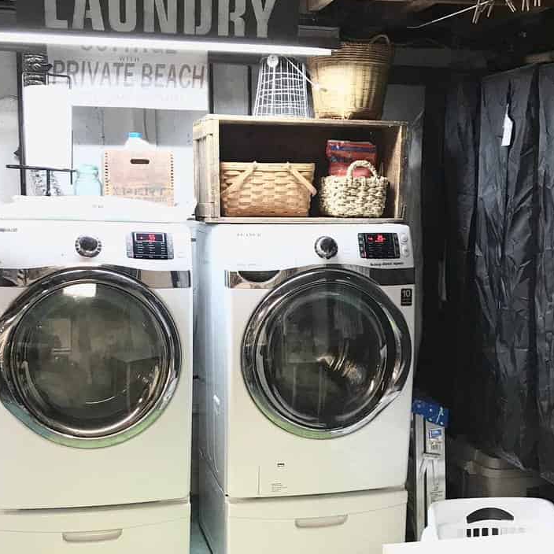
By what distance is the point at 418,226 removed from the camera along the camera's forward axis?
403 cm

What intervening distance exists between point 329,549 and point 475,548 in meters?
1.71

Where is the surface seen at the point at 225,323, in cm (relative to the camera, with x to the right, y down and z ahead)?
(-20, 18, 298)

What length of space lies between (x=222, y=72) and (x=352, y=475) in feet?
6.67

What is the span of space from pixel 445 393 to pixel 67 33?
229 cm

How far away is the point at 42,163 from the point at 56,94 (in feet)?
0.98

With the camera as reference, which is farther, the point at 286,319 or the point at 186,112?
the point at 186,112

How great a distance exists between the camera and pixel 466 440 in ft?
11.8

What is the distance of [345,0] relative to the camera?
377 cm

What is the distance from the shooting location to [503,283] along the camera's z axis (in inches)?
125

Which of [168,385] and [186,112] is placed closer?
[168,385]

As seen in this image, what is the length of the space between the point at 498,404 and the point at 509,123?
1144mm

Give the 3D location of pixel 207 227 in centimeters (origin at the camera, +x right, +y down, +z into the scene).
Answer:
(-29, -21, 326)

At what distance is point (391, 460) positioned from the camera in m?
3.13

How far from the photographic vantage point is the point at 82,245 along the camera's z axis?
2.81 meters

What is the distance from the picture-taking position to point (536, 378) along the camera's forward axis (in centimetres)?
302

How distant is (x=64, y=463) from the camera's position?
2858 mm

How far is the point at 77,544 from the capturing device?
2.91 meters

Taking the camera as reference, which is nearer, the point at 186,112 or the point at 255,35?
the point at 255,35

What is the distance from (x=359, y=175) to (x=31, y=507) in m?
1.86

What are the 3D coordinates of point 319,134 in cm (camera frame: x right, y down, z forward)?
(20, -67, 371)
